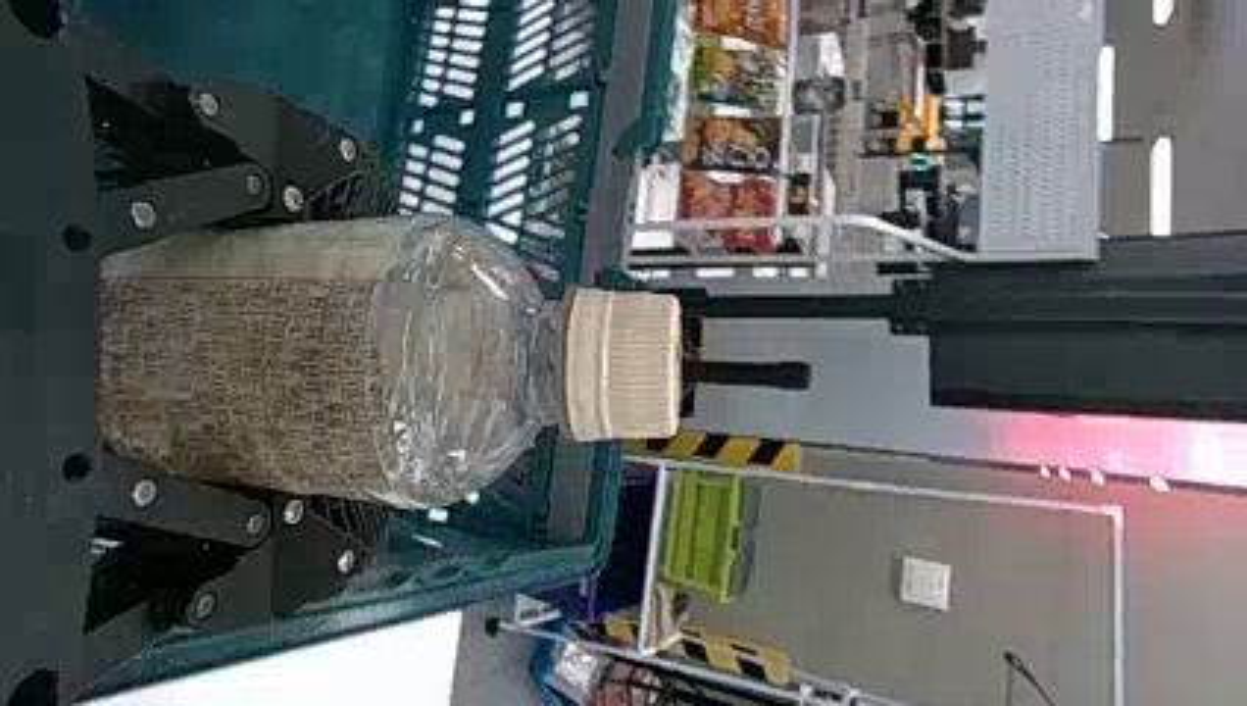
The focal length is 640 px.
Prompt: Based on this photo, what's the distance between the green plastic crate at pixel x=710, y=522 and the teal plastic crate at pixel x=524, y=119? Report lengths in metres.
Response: Somewhere around 1.535m.

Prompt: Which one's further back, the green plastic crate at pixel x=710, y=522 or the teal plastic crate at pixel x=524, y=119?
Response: Probably the green plastic crate.

